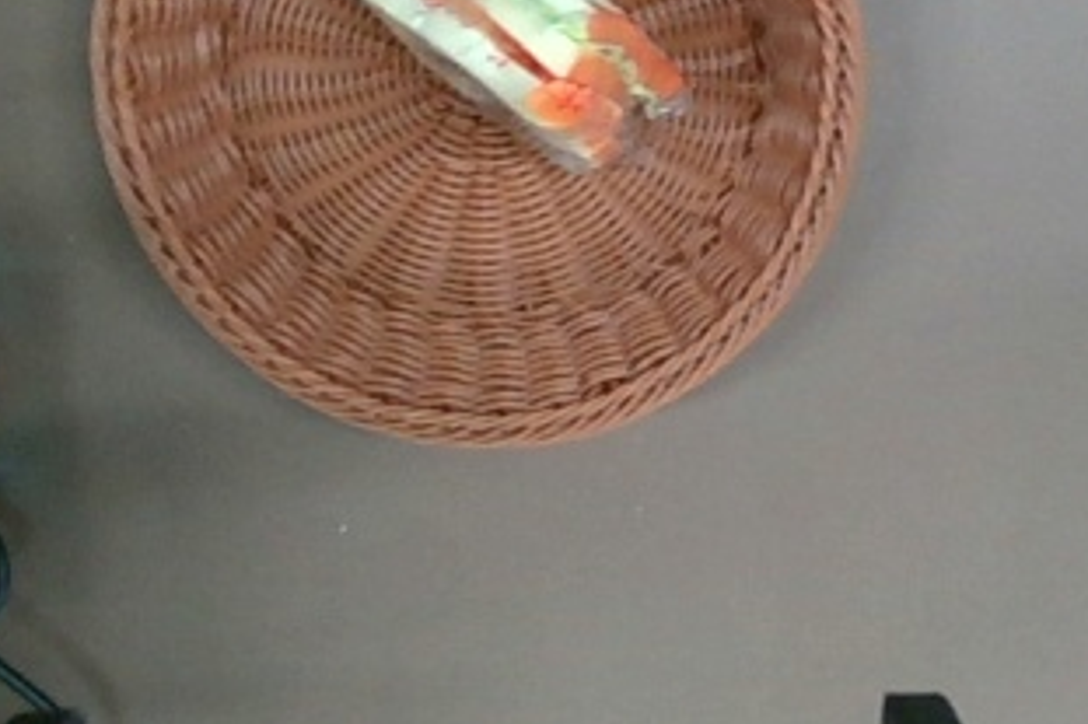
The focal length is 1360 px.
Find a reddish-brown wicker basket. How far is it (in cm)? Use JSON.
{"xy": [442, 285], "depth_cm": 57.8}
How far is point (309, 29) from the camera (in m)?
0.550
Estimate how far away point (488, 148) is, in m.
0.565
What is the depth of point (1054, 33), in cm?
58.1
